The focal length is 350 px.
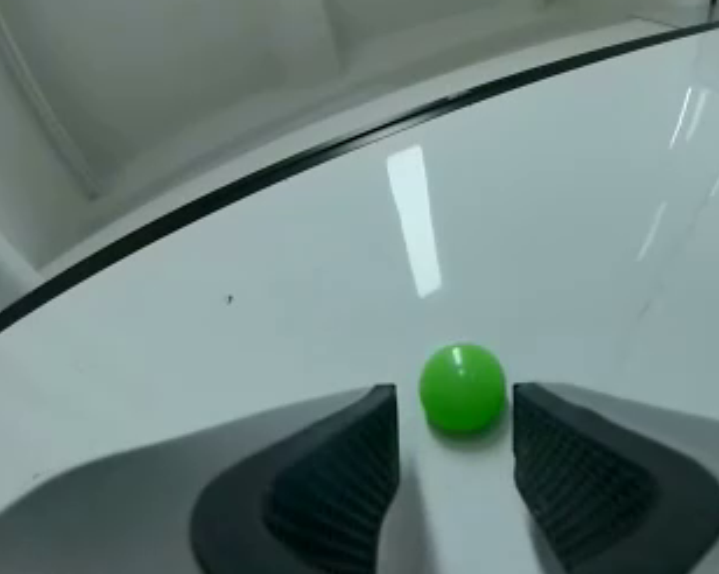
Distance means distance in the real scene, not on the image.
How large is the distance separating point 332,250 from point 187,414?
105 mm

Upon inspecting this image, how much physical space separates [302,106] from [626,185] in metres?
1.768

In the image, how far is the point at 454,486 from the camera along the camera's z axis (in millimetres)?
113

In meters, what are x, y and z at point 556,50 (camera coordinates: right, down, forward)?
(0.695, -0.877, 0.975)

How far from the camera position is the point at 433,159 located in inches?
8.59

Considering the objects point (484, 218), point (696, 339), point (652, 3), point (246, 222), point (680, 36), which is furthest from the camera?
point (652, 3)

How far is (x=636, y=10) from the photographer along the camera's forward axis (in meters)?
1.314

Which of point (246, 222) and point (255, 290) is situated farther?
point (246, 222)

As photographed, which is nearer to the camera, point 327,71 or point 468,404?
point 468,404

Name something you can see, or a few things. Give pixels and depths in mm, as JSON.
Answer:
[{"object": "magnet", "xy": [465, 390], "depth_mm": 116}]

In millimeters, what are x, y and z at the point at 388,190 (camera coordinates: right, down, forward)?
(16, -59, 211)

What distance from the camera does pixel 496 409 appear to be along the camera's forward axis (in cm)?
11.4

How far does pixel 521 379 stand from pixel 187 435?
0.463 feet

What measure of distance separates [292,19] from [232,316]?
182.0 cm

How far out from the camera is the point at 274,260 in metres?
0.202

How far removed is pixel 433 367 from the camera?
0.409 feet

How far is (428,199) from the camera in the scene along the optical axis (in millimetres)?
196

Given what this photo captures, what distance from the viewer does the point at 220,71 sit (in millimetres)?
1542
